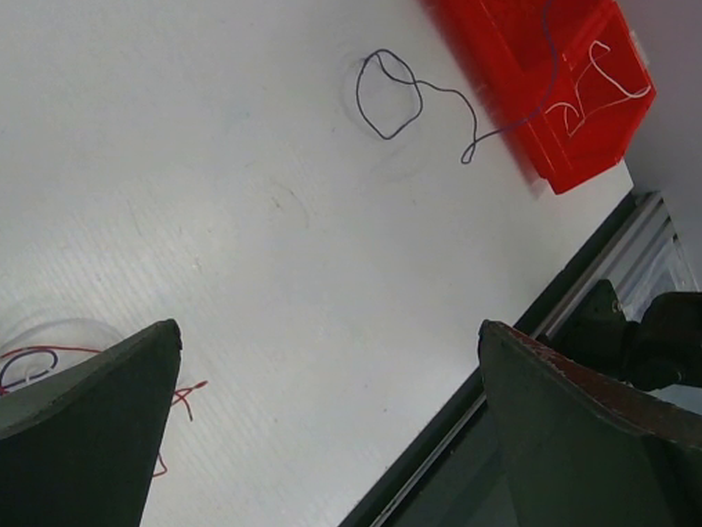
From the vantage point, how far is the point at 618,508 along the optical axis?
0.08 m

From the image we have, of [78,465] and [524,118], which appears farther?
[524,118]

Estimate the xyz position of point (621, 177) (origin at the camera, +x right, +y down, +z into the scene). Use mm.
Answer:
(355, -113, 721)

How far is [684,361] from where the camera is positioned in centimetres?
49.3

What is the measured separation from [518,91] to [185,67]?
1.081ft

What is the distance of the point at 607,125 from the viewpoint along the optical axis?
2.044ft

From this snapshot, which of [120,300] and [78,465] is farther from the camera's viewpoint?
[120,300]

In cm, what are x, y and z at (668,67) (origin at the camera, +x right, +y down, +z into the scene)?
(39.8, -24.6, 69.0)

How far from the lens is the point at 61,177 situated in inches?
12.56

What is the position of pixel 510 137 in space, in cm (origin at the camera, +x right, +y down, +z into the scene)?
(17.1, -13.5, 58.7)

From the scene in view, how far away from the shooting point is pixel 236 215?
1.268 feet

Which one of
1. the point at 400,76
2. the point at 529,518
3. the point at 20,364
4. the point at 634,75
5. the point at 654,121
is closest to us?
the point at 529,518

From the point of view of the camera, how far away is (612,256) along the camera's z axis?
68.8cm

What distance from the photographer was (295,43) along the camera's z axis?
1.412 ft

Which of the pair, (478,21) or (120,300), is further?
(478,21)

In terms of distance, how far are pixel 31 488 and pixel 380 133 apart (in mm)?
433

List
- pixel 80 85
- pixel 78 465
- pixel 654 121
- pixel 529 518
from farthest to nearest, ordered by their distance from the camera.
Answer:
pixel 654 121
pixel 80 85
pixel 529 518
pixel 78 465

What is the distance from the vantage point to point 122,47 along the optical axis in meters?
0.35

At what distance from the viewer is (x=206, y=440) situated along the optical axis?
1.170 ft

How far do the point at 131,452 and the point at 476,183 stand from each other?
0.48 metres

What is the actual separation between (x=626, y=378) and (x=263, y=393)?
0.37m

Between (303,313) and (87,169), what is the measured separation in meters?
0.18

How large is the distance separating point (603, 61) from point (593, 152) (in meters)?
0.12
